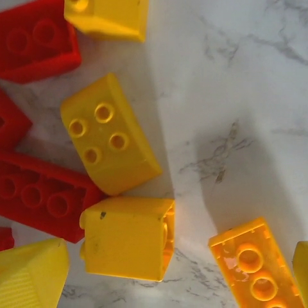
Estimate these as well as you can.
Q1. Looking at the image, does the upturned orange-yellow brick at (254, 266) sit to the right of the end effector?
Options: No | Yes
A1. Yes

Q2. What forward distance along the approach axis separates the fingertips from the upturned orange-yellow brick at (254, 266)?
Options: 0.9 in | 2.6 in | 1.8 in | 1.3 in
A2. 0.9 in

